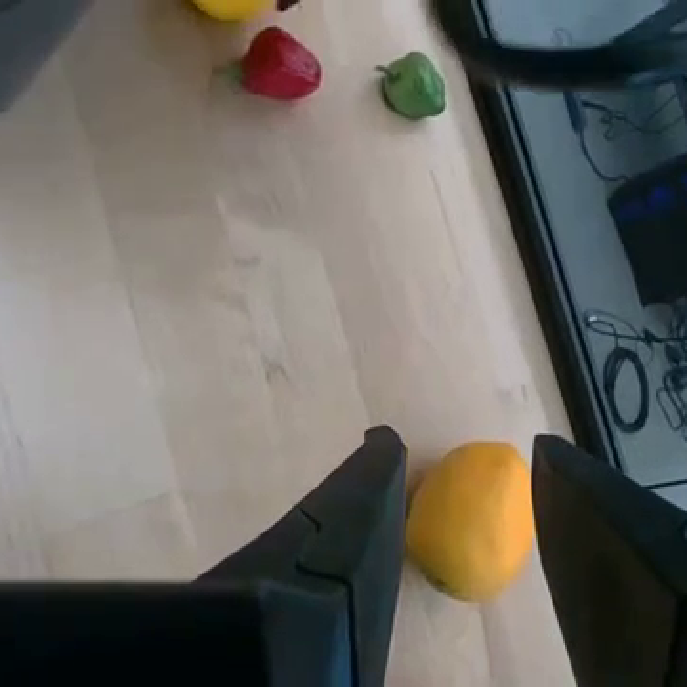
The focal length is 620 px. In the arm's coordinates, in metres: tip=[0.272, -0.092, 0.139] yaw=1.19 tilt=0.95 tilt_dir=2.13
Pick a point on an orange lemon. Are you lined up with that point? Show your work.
Orange lemon: pixel (472, 525)
Going straight down, the gripper lands at: (173, 511)
Error right in the picture ≈ 0.115 m
Error up in the picture ≈ -0.001 m
Picture right, in the arm's axes = (cos(yaw), sin(yaw)) = (cos(1.19), sin(1.19)) = (0.372, 0.928)
Picture up, in the arm's axes = (-sin(yaw), cos(yaw)) = (-0.928, 0.372)
Move = error right × picture right + error up × picture up = 0.115 × (0.372, 0.928) + (-0.001) × (-0.928, 0.372) = (0.044, 0.106) m
New position = tip + move = (0.272, -0.092) + (0.044, 0.106) = (0.316, 0.014) m
Length of the move = √(0.044² + 0.106²) = 0.115 m
Lined up (within 0.02 m)? 0.115 ≥ 0.02, so no
